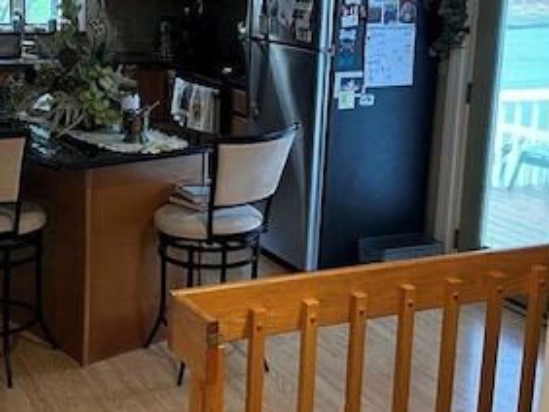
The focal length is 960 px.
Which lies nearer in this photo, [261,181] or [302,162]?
[261,181]

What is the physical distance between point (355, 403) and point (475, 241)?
2926mm

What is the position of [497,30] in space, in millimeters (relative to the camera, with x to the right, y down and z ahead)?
(1133, -899, 4912)

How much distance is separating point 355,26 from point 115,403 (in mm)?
2304

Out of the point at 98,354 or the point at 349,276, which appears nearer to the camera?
the point at 349,276

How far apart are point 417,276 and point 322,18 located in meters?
2.64

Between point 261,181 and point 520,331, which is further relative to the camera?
point 520,331

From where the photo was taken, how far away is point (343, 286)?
2.38m

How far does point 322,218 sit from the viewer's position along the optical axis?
516 centimetres

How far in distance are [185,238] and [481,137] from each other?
1959mm

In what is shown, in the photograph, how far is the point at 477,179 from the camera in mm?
5169

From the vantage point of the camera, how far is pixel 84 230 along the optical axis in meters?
3.88

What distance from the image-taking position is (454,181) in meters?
5.32

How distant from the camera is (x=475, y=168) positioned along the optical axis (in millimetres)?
5173

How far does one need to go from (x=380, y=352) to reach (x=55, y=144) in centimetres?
168

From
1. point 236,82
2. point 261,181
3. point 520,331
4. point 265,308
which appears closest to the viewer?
point 265,308

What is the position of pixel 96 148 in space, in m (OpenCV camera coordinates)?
(-0.73, -0.23, 3.88)

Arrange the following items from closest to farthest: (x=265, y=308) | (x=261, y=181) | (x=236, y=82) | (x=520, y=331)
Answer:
(x=265, y=308) < (x=261, y=181) < (x=520, y=331) < (x=236, y=82)

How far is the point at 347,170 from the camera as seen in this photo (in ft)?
17.0

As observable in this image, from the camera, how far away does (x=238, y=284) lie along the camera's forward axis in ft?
7.41

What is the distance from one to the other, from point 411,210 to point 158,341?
1.84m

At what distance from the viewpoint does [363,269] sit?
2399 mm

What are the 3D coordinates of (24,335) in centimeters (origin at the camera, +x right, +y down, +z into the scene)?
(-112, 58, 427)
